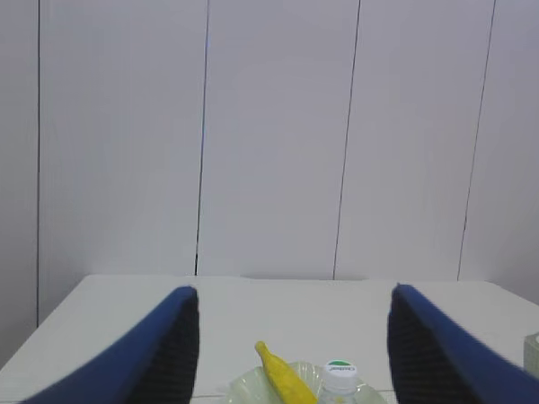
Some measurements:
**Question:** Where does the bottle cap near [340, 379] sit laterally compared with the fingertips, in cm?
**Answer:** 4.4 cm to the right

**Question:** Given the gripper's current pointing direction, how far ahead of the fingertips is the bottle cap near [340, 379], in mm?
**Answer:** 206 mm

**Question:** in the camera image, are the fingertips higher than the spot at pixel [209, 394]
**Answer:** yes

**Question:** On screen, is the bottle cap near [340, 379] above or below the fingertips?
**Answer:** below

